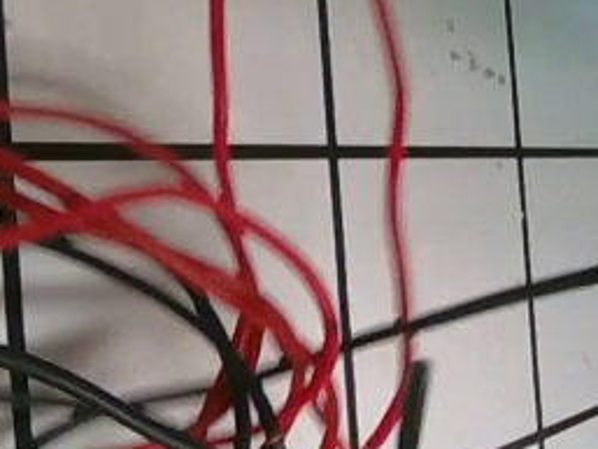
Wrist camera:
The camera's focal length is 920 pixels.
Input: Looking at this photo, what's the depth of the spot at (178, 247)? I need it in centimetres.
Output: Somewhere near 21.4 cm.
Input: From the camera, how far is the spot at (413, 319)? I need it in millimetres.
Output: 278 mm, roughly.
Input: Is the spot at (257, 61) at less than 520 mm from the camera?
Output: Yes
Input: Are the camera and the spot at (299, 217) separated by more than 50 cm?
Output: No
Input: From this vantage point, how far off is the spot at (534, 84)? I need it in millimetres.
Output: 337 mm from the camera.
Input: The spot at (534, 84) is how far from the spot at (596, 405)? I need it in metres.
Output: About 0.127 m.
